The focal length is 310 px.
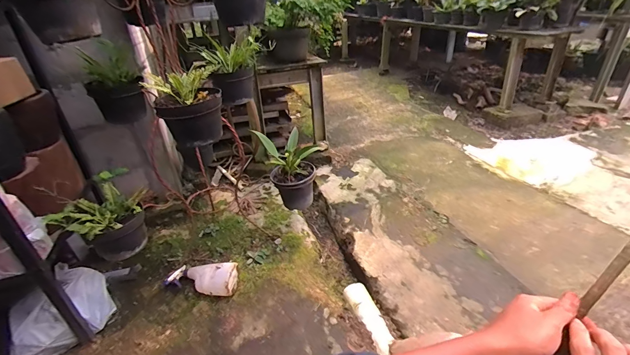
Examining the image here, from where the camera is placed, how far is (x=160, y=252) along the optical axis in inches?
52.46

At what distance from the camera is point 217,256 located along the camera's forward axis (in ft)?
4.156

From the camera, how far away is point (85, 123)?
1.168m

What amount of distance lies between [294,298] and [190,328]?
33.8 cm

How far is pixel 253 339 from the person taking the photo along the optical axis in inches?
37.42

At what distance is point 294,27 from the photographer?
1669mm

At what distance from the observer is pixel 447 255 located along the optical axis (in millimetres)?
1172

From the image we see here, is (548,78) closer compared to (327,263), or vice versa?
(327,263)

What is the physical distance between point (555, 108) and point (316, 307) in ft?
7.535

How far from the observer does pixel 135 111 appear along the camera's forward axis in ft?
3.625

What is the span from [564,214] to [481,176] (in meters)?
0.385

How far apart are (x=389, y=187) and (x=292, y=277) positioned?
0.700 m

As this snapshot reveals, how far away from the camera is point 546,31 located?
189.8 cm

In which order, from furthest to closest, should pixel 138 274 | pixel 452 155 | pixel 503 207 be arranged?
pixel 452 155
pixel 503 207
pixel 138 274

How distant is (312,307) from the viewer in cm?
102.7

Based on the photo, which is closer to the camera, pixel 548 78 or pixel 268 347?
pixel 268 347

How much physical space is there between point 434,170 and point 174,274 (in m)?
1.332

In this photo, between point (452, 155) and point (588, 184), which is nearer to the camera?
point (588, 184)

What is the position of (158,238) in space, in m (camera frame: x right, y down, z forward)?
(-0.683, 0.268, 1.374)

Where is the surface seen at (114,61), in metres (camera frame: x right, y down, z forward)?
(-0.646, -0.373, 1.012)

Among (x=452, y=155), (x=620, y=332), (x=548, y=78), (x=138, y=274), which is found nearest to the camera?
(x=620, y=332)

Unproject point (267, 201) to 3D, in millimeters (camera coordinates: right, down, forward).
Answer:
(-242, 121, 1588)

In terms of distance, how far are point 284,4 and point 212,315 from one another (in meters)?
1.444
